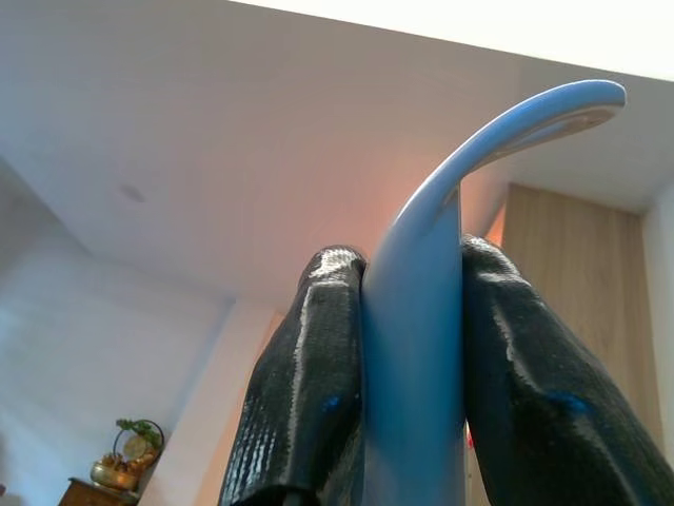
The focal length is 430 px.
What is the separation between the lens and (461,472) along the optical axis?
81 millimetres

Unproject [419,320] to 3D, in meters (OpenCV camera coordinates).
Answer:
(0.014, 0.013, 0.074)

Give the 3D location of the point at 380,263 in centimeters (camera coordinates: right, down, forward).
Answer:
(0.8, 0.3, 7.9)

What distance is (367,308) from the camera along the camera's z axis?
0.077 m

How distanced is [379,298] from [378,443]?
0.087 feet

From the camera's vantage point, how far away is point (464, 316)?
0.076 meters

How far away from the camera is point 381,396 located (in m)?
0.075

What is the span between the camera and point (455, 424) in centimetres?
7.7

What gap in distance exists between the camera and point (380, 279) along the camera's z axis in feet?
0.255

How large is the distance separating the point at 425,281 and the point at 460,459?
3.5 cm

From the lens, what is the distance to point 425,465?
76 mm

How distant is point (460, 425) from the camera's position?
7.8cm

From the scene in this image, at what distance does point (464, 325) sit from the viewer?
0.075 m

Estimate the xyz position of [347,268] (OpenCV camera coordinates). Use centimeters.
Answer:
(0.2, 0.4, 8.2)
